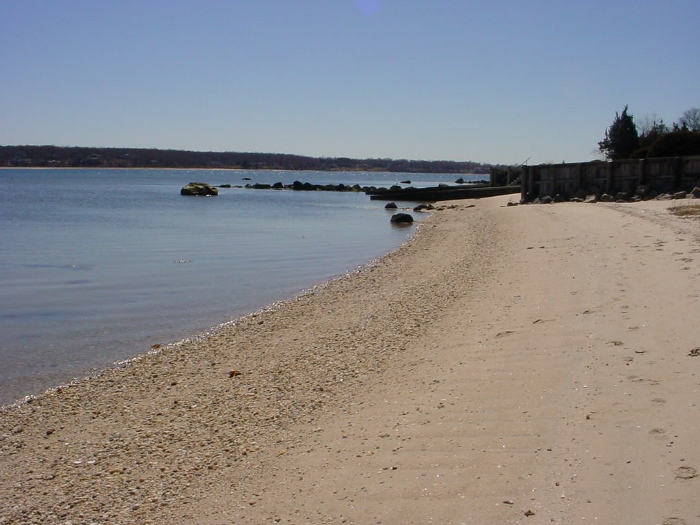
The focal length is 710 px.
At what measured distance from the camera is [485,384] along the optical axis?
6.79 metres

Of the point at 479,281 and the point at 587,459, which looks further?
the point at 479,281

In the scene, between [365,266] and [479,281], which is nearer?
[479,281]

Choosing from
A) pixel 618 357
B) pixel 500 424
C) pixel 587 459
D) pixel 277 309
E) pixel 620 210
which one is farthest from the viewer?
pixel 620 210

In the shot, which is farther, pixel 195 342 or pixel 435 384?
pixel 195 342

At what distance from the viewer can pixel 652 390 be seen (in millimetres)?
5891

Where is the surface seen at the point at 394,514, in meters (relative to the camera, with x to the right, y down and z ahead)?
(0.28, 1.61, 4.52)

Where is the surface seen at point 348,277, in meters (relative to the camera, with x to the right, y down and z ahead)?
(-0.04, 0.35, 17.03)

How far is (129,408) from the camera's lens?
25.1 feet

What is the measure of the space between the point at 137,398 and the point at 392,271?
33.6 ft

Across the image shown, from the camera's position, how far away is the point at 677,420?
5184 millimetres

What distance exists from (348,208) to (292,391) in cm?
4639

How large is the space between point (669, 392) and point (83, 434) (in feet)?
17.7

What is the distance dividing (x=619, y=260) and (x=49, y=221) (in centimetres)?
3306

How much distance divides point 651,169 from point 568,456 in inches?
1152

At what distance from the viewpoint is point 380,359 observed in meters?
8.55

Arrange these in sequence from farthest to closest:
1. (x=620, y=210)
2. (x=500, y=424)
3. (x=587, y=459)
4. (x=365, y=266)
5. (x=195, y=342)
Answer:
(x=620, y=210), (x=365, y=266), (x=195, y=342), (x=500, y=424), (x=587, y=459)

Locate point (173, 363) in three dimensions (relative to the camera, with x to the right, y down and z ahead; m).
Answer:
(-2.35, 1.35, 9.41)

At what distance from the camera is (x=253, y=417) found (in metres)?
6.93

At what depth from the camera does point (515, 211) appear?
33688 mm

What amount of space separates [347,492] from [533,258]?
11.6 metres

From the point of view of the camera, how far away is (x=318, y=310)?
12.6 meters

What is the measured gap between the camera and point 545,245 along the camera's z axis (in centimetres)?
1791
